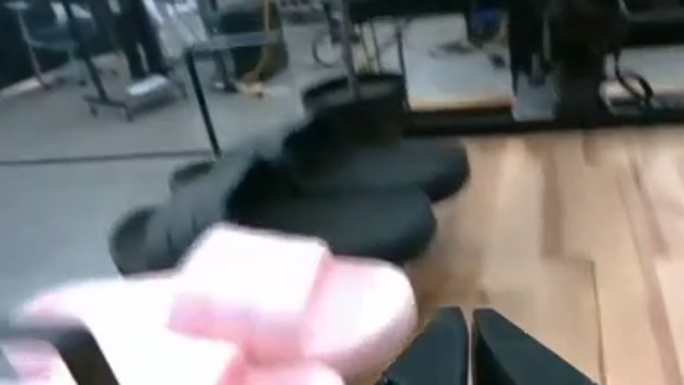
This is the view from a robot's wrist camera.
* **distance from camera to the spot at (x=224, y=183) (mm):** 501
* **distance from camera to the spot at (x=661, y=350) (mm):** 360
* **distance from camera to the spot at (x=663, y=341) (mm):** 367
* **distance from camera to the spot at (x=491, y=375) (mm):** 80
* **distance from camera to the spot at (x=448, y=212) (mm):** 616
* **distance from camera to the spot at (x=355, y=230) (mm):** 443
